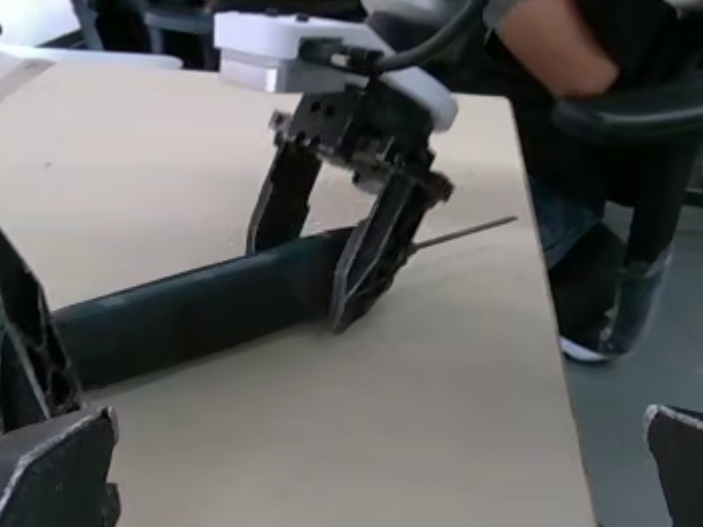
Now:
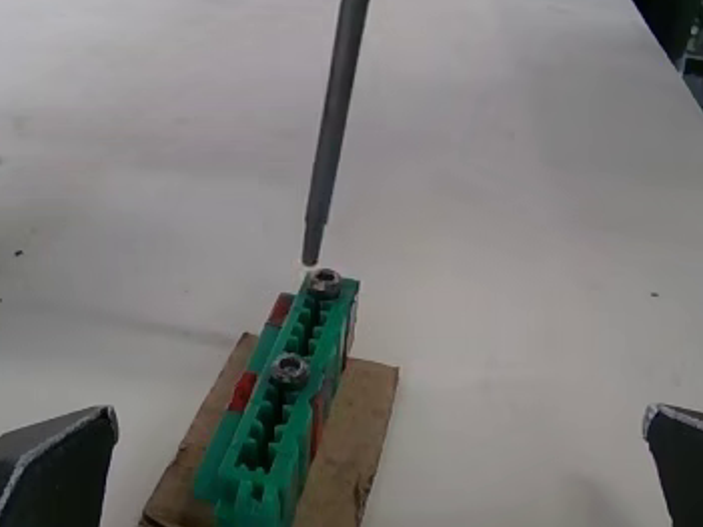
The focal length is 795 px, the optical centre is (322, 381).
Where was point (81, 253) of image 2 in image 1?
out of view
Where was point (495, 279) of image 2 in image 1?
out of view
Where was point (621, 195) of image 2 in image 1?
out of view
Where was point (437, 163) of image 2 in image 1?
[385, 518]
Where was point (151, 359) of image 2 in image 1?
out of view
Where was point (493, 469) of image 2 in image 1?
out of view
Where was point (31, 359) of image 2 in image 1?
out of view
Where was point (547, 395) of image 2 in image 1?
out of view
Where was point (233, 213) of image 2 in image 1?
out of view
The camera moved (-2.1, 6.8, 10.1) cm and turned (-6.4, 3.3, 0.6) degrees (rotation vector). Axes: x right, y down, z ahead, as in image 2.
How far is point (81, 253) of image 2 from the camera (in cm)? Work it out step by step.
Match in image 1: out of view, so can't triangulate
Depth ~ 15.3 cm
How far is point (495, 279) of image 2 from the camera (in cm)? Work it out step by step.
Match in image 1: out of view, so can't triangulate
Depth ~ 15.4 cm
